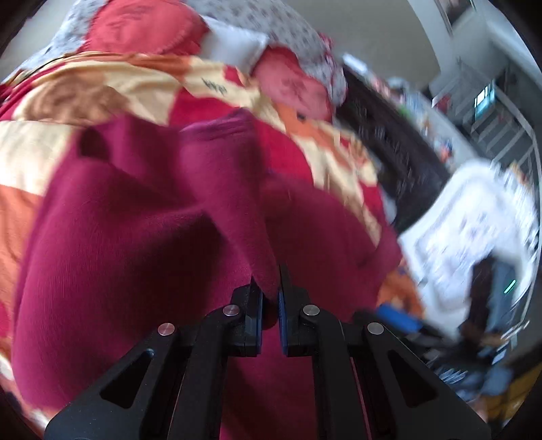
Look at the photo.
The point at (340,74) or the point at (154,253), which one's closer? -> the point at (154,253)
Distance from the point at (295,65) to the dark red knit sweater located at (135,243)? No need to be exact. -> 0.91 metres
